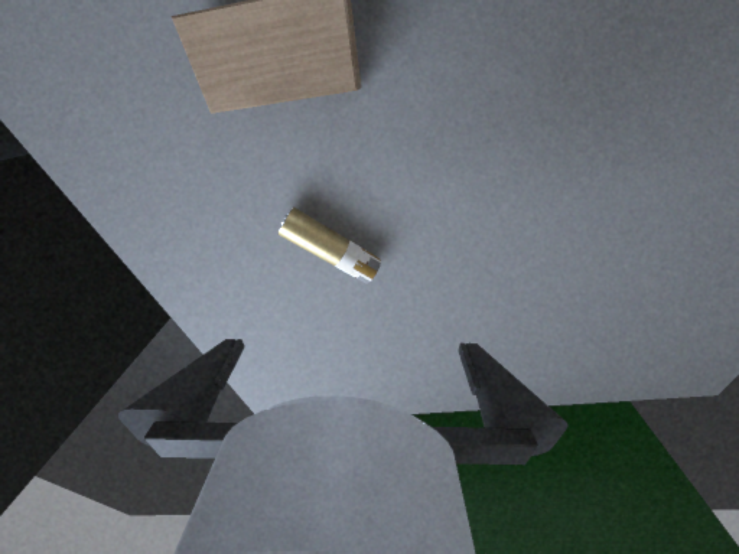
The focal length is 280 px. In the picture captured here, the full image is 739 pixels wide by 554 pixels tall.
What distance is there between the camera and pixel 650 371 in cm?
27.7

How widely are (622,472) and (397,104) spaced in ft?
1.763

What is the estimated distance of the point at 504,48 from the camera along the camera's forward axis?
0.440ft

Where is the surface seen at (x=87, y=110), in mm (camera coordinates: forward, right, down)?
(157, -160, -95)

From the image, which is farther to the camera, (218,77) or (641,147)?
(641,147)

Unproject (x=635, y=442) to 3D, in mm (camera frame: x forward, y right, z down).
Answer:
(400, 385, 239)

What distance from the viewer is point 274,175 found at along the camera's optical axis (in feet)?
0.573

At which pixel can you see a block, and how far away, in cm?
(270,51), 11.7 cm

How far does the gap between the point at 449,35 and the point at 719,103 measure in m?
0.147

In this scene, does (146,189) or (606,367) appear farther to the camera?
(606,367)

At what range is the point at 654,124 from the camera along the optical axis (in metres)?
0.151

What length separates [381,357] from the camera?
0.279m

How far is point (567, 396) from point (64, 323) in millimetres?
728

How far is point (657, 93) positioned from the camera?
0.142 m

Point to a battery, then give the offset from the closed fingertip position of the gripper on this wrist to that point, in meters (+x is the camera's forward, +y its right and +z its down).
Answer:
(329, 245), offset (0.048, -0.017, -0.053)

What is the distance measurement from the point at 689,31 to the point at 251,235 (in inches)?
10.20

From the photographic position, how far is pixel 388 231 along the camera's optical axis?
0.640 feet

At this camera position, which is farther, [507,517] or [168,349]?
[168,349]

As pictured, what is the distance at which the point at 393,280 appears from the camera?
221 mm
